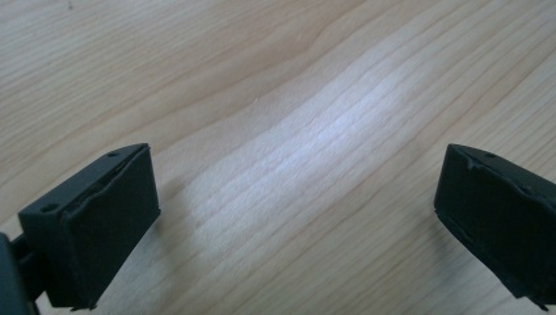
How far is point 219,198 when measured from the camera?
0.102 metres

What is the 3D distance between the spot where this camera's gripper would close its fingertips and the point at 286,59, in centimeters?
4.8

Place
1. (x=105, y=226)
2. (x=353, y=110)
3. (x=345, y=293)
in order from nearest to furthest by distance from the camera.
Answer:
1. (x=105, y=226)
2. (x=345, y=293)
3. (x=353, y=110)

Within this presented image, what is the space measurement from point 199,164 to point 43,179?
2.26 inches

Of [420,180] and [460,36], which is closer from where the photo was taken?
[420,180]

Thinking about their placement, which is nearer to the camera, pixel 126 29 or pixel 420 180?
pixel 420 180

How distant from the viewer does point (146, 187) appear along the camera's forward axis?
0.266 feet

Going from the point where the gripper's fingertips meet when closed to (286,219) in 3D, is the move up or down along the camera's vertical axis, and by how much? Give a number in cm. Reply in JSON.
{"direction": "down", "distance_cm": 2.0}

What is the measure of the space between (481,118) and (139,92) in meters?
0.142

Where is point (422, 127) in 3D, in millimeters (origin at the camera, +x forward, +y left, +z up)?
(114, -58, 12)

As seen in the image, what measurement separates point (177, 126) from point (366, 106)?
0.077m

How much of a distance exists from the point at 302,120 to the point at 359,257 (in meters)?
0.055

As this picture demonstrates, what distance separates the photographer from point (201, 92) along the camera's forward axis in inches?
4.66

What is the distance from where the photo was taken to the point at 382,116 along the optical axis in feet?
0.378

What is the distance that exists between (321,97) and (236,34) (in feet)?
0.165

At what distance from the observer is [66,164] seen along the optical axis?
106mm

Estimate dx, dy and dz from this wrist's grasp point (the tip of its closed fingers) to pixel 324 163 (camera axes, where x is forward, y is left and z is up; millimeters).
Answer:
(-4, -8, 0)

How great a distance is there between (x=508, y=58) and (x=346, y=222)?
10.8cm

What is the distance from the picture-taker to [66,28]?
5.14 inches

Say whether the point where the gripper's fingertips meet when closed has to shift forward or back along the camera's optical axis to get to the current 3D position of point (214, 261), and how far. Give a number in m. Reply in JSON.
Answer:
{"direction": "back", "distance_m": 0.017}

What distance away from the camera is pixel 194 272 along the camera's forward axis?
9.3cm

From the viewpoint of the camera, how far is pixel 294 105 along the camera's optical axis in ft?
0.383

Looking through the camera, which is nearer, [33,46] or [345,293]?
[345,293]

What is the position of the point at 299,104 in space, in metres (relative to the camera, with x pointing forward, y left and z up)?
(0.117, -0.009, 0.022)

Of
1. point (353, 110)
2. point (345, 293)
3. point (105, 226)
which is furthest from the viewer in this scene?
point (353, 110)

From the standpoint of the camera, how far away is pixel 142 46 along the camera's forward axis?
127 mm

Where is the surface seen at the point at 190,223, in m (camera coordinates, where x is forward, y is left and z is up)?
(0.099, 0.030, -0.023)
